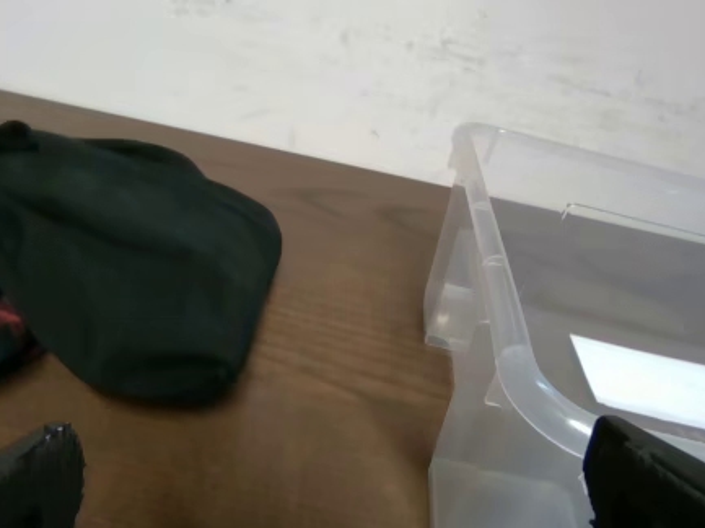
Horizontal move in the image needed to bring the dark garment at pixel (126, 251) to the container at pixel (632, 297): right.
the dark garment at pixel (126, 251) is the destination; in depth from the camera, the container at pixel (632, 297) goes closer
